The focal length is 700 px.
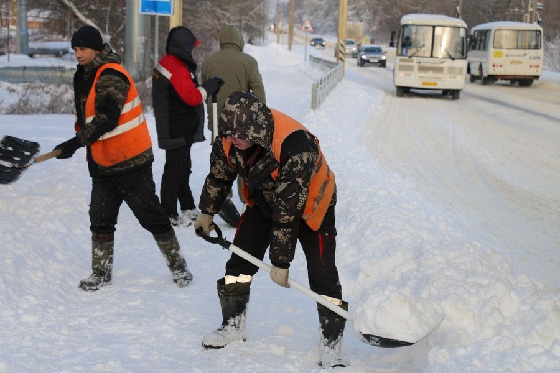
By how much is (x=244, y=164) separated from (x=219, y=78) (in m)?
2.75

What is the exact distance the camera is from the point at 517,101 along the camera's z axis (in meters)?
20.7

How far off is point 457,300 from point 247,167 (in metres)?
1.59

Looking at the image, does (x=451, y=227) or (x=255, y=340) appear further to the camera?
(x=451, y=227)

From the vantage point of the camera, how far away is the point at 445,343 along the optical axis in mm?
4023

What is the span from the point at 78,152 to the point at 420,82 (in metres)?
14.7

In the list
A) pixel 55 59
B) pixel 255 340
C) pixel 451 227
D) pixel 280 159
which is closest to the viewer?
pixel 280 159

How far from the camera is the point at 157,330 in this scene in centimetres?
445

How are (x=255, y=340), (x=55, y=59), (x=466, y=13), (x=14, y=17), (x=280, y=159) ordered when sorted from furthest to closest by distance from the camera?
(x=466, y=13) > (x=14, y=17) > (x=55, y=59) > (x=255, y=340) > (x=280, y=159)

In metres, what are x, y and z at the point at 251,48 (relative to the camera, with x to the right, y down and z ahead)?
(-2.10, -10.06, 50.88)

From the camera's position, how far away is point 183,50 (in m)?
6.07

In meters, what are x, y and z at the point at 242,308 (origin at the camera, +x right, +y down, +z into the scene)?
(-0.23, 0.74, 4.27)

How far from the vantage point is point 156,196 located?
516cm

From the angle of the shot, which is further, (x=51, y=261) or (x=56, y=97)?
(x=56, y=97)

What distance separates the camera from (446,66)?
69.5ft

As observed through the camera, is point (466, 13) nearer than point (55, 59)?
No

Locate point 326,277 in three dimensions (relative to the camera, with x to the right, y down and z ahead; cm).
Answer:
(26, 52, 398)

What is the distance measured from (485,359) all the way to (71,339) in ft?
7.81

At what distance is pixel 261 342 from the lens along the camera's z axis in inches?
172

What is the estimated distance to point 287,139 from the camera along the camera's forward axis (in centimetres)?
357

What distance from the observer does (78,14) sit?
2633 centimetres

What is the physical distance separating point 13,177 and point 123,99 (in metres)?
0.95

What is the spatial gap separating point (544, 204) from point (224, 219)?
387cm
